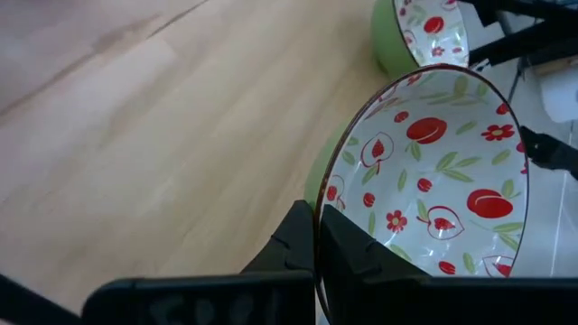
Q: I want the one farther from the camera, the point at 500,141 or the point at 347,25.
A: the point at 347,25
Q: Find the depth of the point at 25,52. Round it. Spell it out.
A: ten inches
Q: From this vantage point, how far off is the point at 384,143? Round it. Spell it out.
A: five inches
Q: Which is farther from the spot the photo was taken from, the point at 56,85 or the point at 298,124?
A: the point at 56,85
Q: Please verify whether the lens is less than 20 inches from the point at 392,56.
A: yep
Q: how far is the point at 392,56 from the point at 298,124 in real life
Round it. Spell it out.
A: four inches
